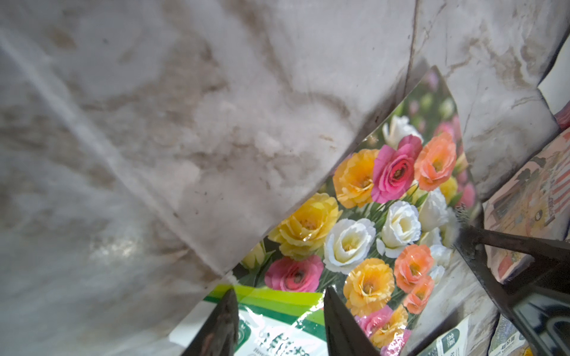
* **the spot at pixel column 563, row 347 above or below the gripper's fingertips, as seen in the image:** below
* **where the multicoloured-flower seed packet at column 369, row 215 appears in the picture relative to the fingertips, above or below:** above
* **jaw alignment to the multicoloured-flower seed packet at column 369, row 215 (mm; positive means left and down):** -45, -30
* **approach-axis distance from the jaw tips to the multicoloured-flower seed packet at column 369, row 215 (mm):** 21
